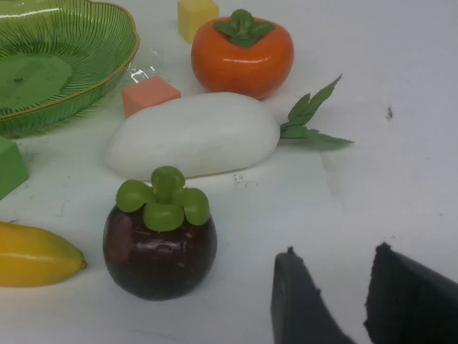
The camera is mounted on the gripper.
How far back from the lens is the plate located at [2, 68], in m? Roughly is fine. 0.45 m
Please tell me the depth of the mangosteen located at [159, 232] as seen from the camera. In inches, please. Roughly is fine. 9 in
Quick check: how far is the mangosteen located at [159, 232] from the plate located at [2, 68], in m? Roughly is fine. 0.32 m
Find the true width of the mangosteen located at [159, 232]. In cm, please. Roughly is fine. 6 cm
